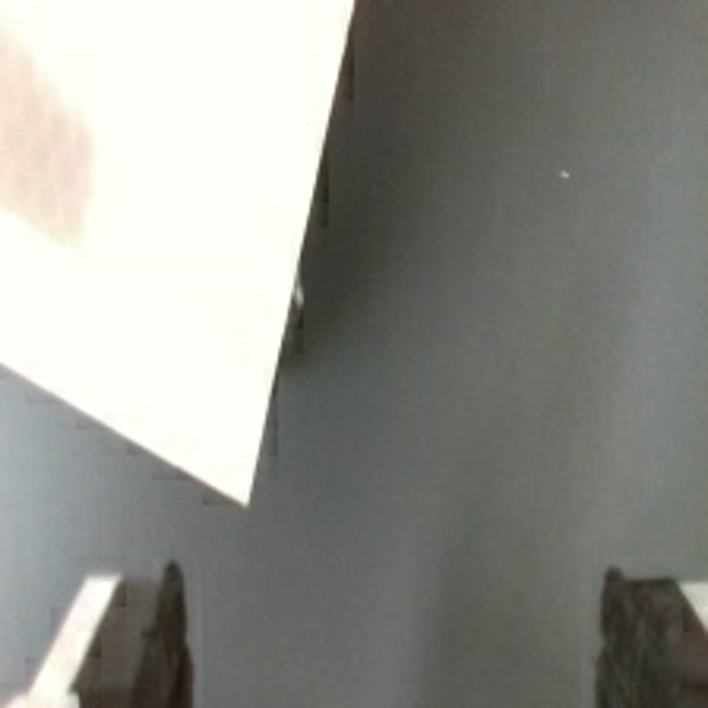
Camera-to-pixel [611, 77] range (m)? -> 0.144 metres
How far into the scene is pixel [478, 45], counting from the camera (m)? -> 0.140 metres
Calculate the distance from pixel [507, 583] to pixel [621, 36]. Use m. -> 0.099 metres
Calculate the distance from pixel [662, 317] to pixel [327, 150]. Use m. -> 0.107 metres
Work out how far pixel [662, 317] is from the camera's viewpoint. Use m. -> 0.155 metres
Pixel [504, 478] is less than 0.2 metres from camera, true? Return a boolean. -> true
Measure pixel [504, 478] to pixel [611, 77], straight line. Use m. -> 0.074 metres
